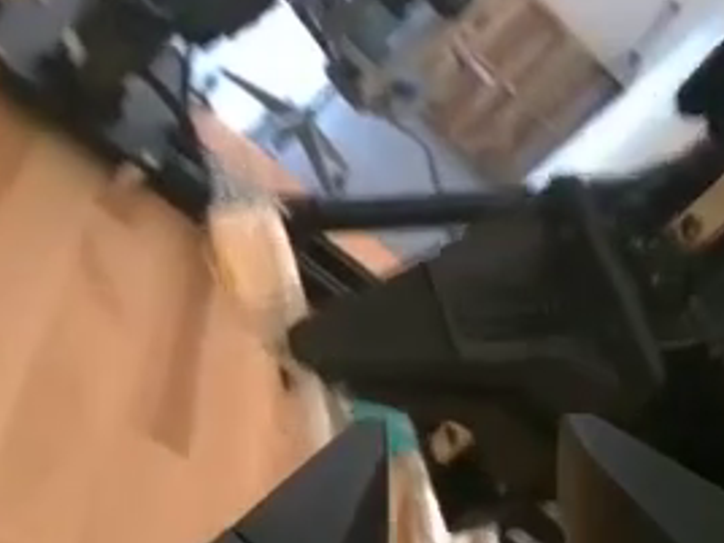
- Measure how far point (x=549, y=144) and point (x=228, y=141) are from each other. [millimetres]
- ~3902 mm
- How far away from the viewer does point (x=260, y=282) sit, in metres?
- I'd estimate 0.200 m.
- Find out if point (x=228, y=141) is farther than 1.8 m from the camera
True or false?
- false
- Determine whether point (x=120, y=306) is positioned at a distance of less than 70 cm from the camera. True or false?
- true
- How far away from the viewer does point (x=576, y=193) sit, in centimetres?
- Maybe 20.6 cm.
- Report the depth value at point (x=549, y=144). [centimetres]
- Roughly 443.9 cm from the viewpoint.
